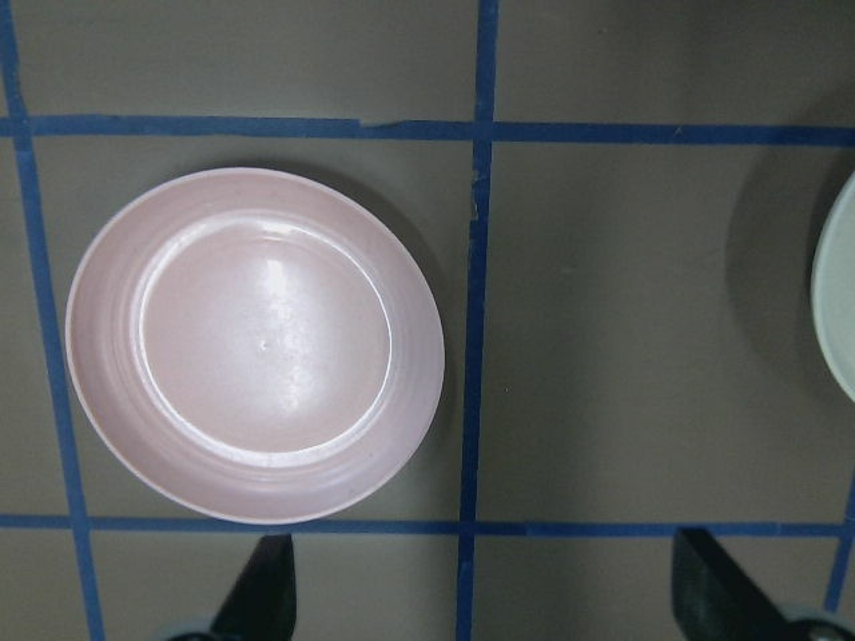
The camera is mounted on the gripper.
object width the pink plate = 0.207m
